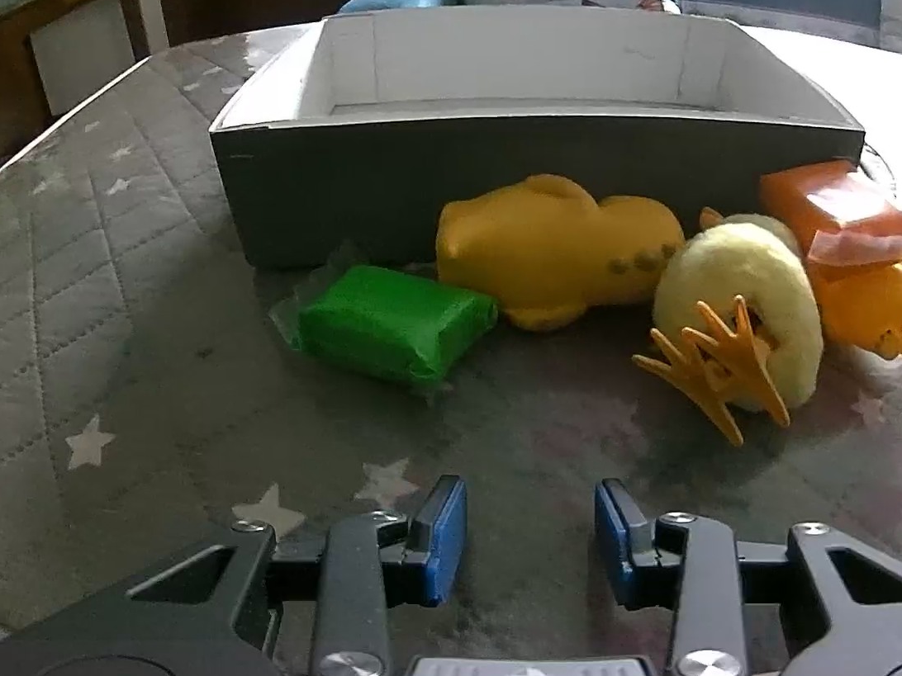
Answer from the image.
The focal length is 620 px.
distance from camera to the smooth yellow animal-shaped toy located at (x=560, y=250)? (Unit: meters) about 0.211m
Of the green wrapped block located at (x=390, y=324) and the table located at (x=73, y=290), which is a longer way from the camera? the table
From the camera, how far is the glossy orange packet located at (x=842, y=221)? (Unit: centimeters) about 19.2cm
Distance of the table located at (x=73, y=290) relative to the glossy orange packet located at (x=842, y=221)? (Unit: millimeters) about 358mm
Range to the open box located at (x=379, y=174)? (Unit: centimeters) about 22.7cm
